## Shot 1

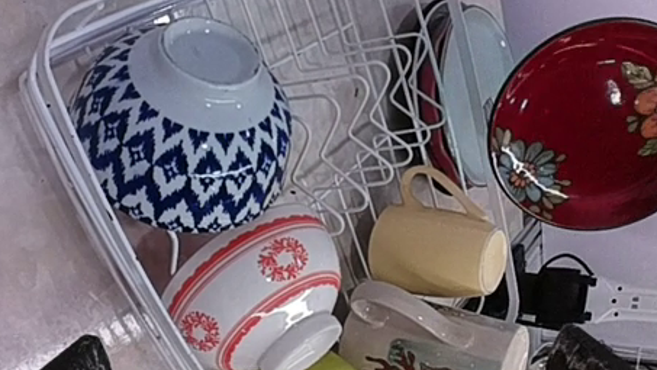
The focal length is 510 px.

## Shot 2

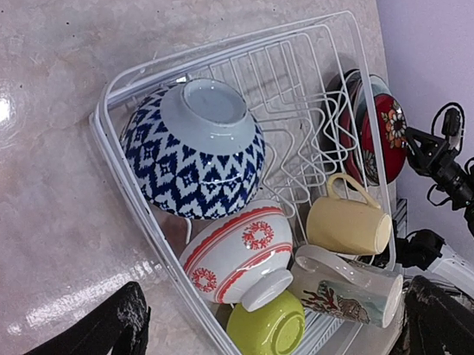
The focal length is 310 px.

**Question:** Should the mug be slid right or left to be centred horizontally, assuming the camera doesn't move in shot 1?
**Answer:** left

